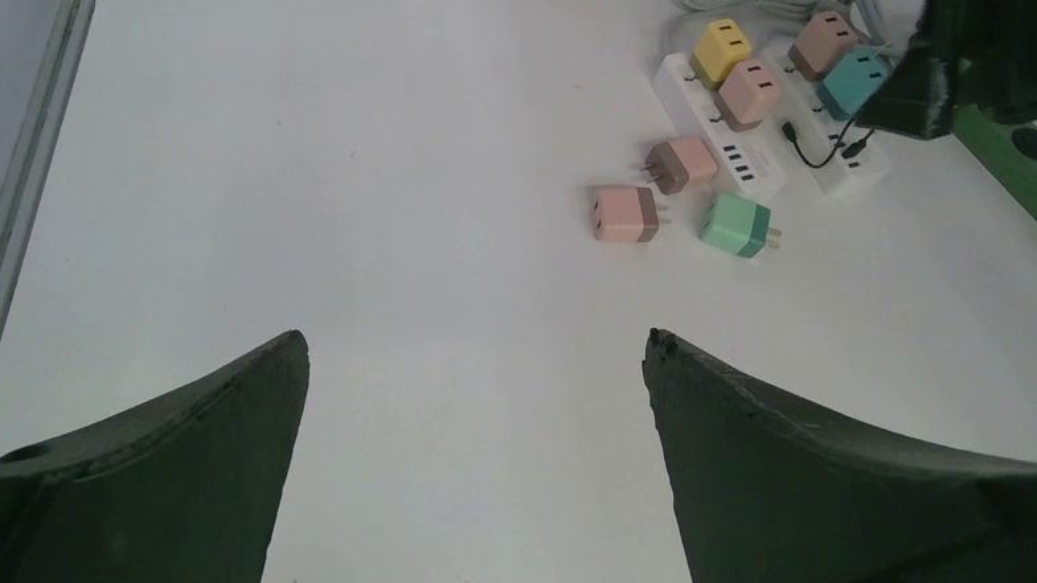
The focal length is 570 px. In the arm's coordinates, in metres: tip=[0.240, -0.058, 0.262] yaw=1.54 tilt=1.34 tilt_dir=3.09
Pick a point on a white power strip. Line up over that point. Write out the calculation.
White power strip: pixel (749, 175)
Where the gripper would land: (446, 468)
Offset right in the picture ~ 0.246 m
Offset up in the picture ~ 0.232 m
Picture right, in the arm's axes = (cos(yaw), sin(yaw)) = (cos(1.54), sin(1.54)) = (0.031, 1.000)
Picture up, in the arm's axes = (-sin(yaw), cos(yaw)) = (-1.000, 0.031)
Move = offset right * picture right + offset up * picture up = 0.246 * (0.031, 1.000) + 0.232 * (-1.000, 0.031) = (-0.224, 0.253) m
New position = tip + move = (0.240, -0.058) + (-0.224, 0.253) = (0.016, 0.195) m
Length of the move = sqrt((-0.224)**2 + 0.253**2) = 0.338 m
Lined up before moving (within 0.02 m)? 0.338 >= 0.02, so no
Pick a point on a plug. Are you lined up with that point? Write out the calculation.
Plug: pixel (737, 230)
Where the gripper would land: (446, 468)
Offset right in the picture ~ 0.227 m
Offset up in the picture ~ 0.180 m
Picture right, in the arm's axes = (cos(yaw), sin(yaw)) = (cos(1.54), sin(1.54)) = (0.031, 1.000)
Picture up, in the arm's axes = (-sin(yaw), cos(yaw)) = (-1.000, 0.031)
Move = offset right * picture right + offset up * picture up = 0.227 * (0.031, 1.000) + 0.180 * (-1.000, 0.031) = (-0.173, 0.233) m
New position = tip + move = (0.240, -0.058) + (-0.173, 0.233) = (0.067, 0.175) m
Length of the move = sqrt((-0.173)**2 + 0.233**2) = 0.290 m
Lined up (within 0.02 m)? 0.290 >= 0.02, so no
